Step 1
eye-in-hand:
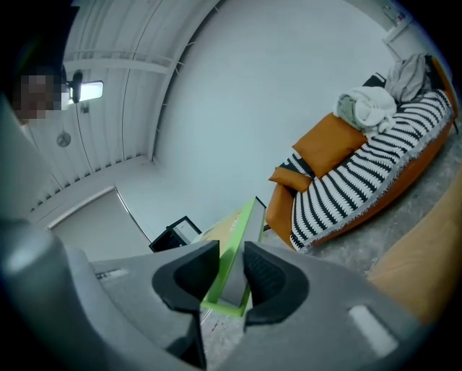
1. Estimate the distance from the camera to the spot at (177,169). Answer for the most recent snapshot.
roughly 1.98 meters
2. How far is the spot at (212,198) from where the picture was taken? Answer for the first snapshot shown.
roughly 1.82 meters
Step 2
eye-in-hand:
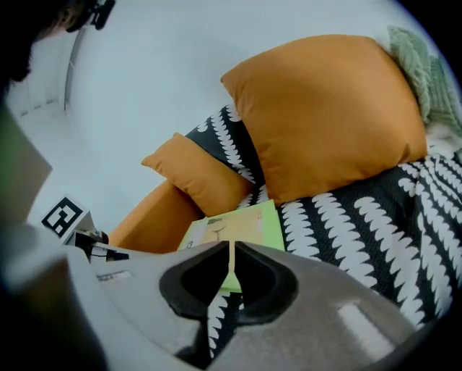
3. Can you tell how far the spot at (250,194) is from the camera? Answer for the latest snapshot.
roughly 0.35 meters
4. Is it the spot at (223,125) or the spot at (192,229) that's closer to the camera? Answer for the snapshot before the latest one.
the spot at (223,125)
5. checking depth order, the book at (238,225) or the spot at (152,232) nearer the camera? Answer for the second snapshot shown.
the book at (238,225)
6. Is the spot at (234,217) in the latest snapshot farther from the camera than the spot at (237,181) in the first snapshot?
nope
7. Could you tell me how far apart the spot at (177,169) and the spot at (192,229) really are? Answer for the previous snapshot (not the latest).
roughly 1.19 meters
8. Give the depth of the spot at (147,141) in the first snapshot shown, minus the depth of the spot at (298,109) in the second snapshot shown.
1.80 meters
